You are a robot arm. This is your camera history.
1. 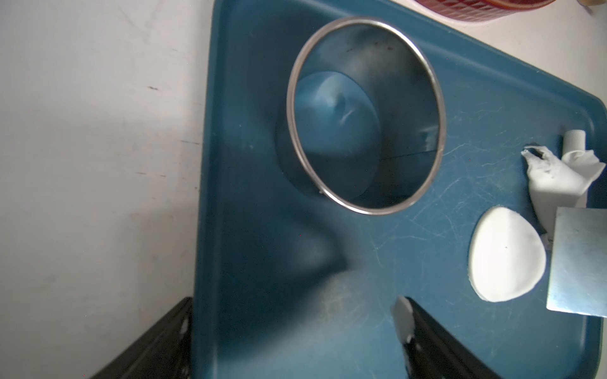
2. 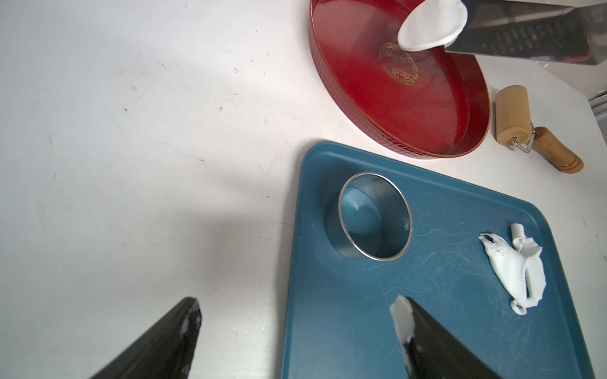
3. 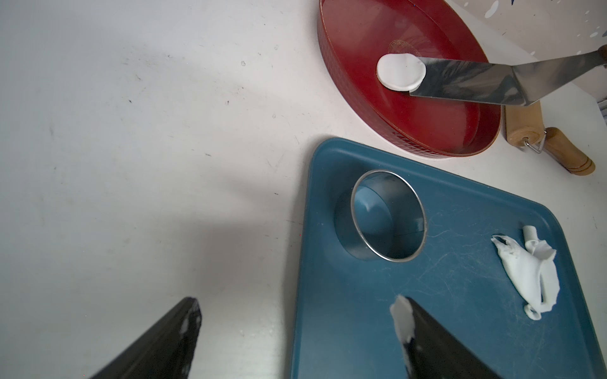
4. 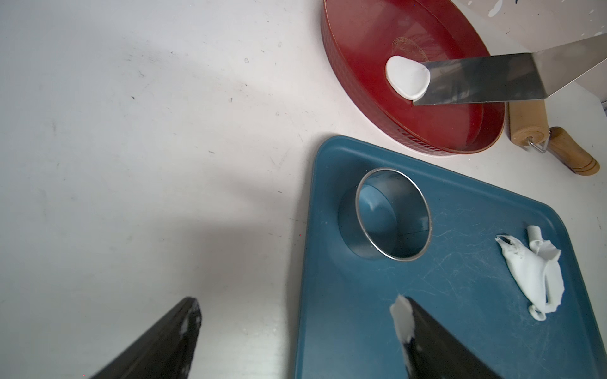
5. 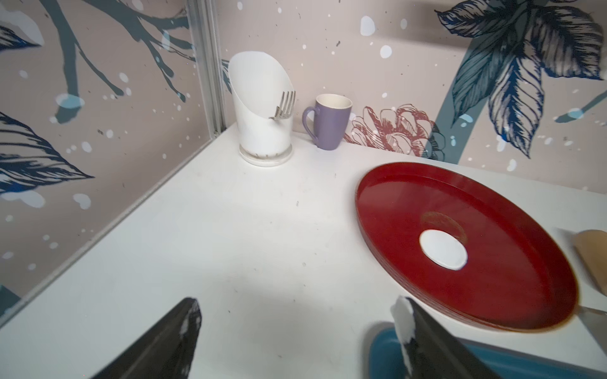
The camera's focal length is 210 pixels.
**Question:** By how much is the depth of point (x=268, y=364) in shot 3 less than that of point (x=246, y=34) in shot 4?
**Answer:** 7.4 centimeters

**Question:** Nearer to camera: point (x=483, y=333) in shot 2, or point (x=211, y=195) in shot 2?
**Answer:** Point (x=211, y=195) in shot 2

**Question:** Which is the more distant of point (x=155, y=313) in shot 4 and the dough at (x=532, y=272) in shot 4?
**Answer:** The dough at (x=532, y=272) in shot 4

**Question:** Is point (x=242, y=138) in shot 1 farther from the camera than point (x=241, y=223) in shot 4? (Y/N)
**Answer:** N

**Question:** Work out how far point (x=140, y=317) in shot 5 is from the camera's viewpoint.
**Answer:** 22.9 centimeters

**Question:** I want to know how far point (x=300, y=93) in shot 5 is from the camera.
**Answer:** 52.8 centimeters

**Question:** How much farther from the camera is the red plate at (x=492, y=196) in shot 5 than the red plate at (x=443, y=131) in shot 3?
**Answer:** 11.4 centimeters

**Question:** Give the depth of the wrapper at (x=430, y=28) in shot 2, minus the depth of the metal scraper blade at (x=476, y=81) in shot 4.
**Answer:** -5.7 centimeters

